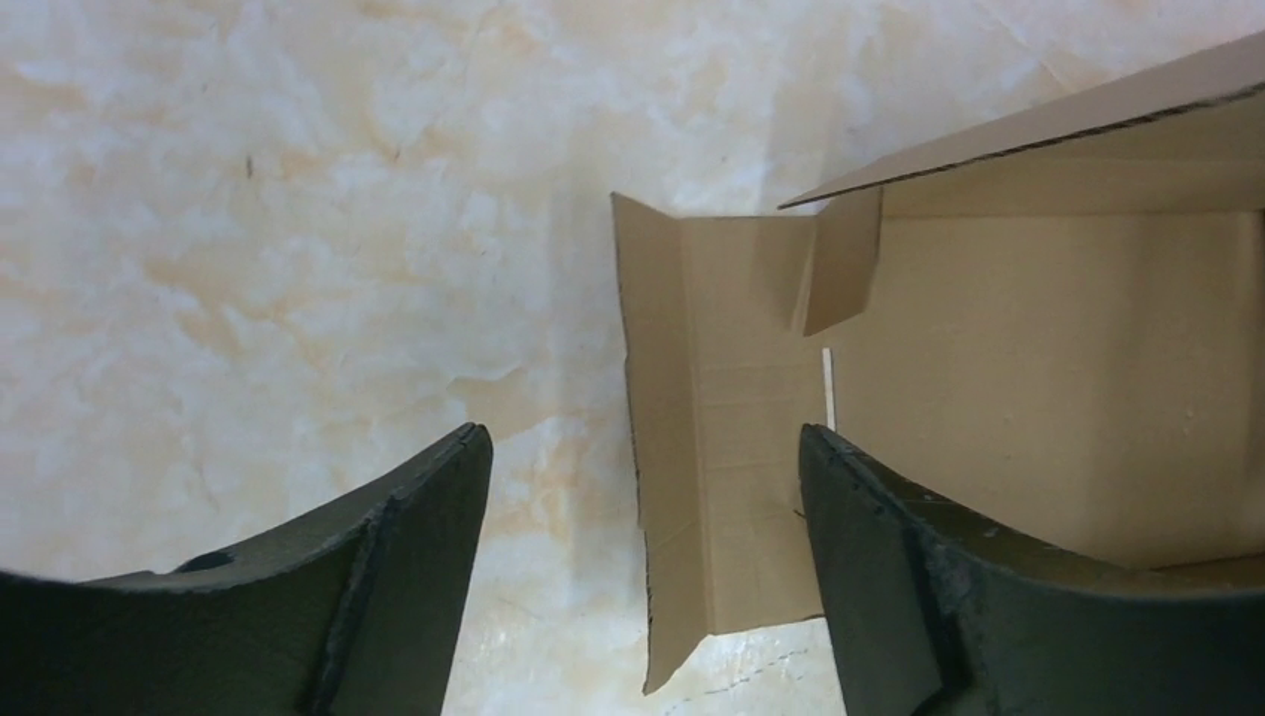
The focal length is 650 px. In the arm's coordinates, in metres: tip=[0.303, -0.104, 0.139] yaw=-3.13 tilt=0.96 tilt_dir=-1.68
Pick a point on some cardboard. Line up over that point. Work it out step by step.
Cardboard: pixel (1021, 272)
Spot straight below the gripper: (591, 428)
Gap right in the image ≈ 0.206 m
Gap up in the image ≈ 0.075 m
Image right, in the arm's axes = (cos(yaw), sin(yaw)) = (cos(-3.13), sin(-3.13)) = (-1.000, -0.012)
Image up, in the arm's axes = (-sin(yaw), cos(yaw)) = (0.012, -1.000)
Move = gap right · image right + gap up · image up = 0.206 · (-1.000, -0.012) + 0.075 · (0.012, -1.000) = (-0.205, -0.077) m
New position = tip + move = (0.303, -0.104) + (-0.205, -0.077) = (0.098, -0.181) m
Length of the move = √((-0.205)² + (-0.077)²) = 0.219 m
Lined up before the move (within 0.02 m)? 0.219 ≥ 0.02, so no
